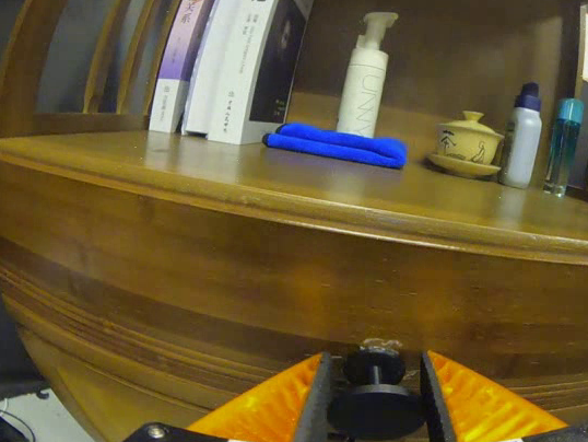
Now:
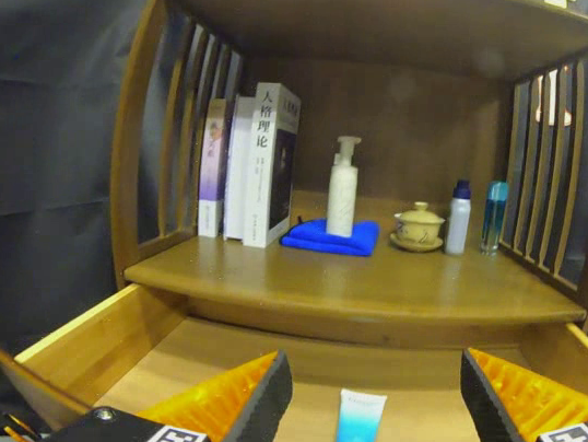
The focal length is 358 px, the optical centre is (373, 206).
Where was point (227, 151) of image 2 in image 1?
[209, 15]
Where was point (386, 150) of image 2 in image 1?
[421, 58]
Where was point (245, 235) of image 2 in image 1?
[213, 126]
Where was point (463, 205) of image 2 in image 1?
[532, 117]
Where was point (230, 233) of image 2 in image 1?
[192, 125]
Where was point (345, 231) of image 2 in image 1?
[366, 132]
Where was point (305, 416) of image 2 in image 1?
out of view
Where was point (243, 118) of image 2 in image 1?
out of view
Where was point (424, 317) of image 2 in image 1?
[543, 244]
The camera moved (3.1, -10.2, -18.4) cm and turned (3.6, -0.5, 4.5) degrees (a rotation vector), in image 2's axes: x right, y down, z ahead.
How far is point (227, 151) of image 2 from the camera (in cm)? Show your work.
In image 1: (209, 15)
Lens distortion: too large to triangulate
Depth by eye ≈ 50.2 cm
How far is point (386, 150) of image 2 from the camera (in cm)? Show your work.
In image 1: (421, 58)
Lens distortion: too large to triangulate
Depth by eye ≈ 65.0 cm
